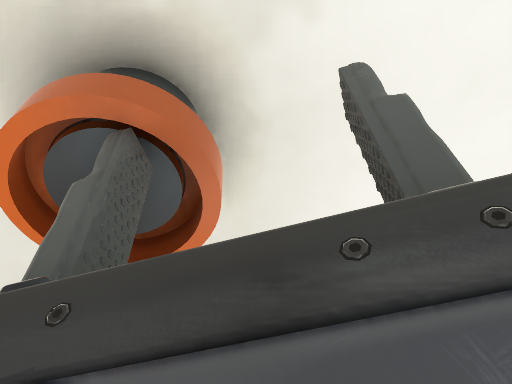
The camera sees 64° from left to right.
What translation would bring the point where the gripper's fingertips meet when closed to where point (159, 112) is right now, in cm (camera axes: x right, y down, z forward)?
(-3.0, -0.3, 0.0)

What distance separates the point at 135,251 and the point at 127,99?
0.283 ft

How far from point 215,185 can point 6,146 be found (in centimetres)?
8.2

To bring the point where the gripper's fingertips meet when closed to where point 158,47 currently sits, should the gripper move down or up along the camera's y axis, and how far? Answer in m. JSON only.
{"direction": "up", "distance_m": 0.042}

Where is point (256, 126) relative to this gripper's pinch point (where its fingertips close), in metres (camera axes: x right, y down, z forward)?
(0.007, -0.009, 0.067)

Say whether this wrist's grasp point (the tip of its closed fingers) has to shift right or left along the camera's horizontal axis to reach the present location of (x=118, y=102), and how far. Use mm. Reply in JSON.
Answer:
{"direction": "left", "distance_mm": 44}

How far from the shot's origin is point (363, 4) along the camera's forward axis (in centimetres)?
18.4

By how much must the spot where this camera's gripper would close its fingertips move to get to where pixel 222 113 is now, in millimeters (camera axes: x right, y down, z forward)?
(-11, -15, 62)

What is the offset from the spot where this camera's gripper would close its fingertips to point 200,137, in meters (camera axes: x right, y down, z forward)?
(-0.016, 0.004, 0.014)

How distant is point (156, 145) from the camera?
171mm

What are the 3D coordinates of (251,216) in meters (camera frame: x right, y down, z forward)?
(-0.003, 0.016, 0.261)

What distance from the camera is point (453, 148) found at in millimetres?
234

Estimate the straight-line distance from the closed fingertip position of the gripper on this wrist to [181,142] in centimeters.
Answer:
2.4

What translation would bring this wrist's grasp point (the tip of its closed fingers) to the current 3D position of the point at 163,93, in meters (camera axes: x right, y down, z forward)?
(-0.031, -0.013, 0.012)

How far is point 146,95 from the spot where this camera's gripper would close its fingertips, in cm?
3.8

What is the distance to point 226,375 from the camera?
0.168 feet

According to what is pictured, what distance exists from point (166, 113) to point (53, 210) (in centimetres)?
8.7

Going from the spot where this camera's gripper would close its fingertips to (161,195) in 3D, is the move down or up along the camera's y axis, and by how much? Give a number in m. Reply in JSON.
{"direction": "down", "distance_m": 0.028}

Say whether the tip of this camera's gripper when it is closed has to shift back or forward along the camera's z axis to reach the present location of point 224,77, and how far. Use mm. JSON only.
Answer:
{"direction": "forward", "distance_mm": 49}

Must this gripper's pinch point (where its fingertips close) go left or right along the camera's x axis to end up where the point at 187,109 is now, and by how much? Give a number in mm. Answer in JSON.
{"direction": "left", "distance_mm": 22}
